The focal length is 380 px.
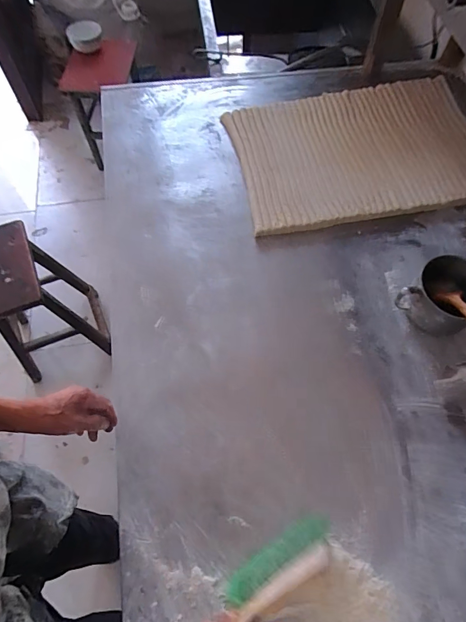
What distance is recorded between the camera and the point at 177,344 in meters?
0.747

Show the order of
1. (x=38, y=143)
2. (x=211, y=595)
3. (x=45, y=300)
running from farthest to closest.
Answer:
1. (x=38, y=143)
2. (x=45, y=300)
3. (x=211, y=595)

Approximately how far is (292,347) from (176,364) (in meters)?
0.230

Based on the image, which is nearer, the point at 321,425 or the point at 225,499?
the point at 225,499

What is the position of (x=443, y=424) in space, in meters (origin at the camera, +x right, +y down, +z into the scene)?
(0.389, 0.209, 0.671)

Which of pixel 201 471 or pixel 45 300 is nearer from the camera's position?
pixel 201 471

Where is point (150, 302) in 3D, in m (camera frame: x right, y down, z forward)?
(-0.167, -0.015, 0.774)

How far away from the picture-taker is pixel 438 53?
1254 millimetres

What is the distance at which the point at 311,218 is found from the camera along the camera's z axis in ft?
2.850

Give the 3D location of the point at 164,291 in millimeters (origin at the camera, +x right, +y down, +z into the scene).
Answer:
(-143, -40, 800)

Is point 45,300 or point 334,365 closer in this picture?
point 334,365

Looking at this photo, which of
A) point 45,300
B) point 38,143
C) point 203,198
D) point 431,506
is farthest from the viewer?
point 38,143

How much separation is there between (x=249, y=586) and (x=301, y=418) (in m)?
0.279

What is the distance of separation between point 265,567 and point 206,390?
30.3 cm

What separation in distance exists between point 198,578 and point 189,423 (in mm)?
238

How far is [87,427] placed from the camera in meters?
0.548

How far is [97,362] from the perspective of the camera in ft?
5.016

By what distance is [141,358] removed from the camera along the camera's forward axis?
0.730 metres

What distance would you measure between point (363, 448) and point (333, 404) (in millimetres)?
92

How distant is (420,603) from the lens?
0.536m

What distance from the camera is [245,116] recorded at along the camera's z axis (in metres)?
1.014

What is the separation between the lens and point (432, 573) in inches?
21.95

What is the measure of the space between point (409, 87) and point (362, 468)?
117.1cm
